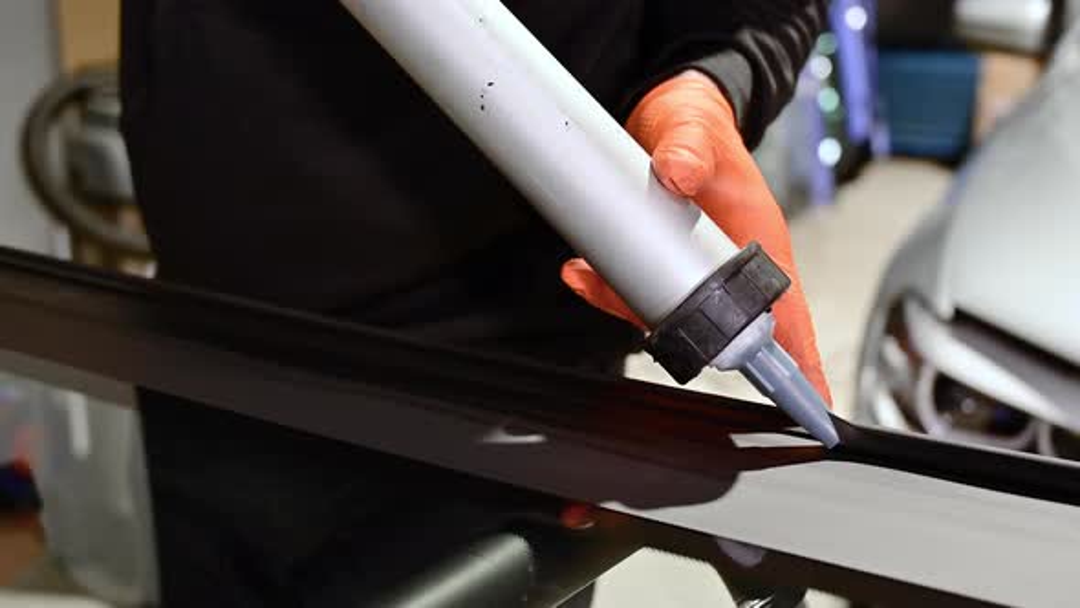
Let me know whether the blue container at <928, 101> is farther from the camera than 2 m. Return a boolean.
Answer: True
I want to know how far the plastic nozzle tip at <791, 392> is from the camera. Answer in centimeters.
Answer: I'd estimate 82.3 cm.
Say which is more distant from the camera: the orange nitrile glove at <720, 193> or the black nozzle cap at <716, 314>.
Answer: Looks like the orange nitrile glove.
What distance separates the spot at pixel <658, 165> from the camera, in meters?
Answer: It's about 0.813 m away.
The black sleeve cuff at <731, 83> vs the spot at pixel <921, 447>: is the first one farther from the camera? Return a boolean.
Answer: True
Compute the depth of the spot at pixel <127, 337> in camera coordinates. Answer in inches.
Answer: Looks like 37.9 in.
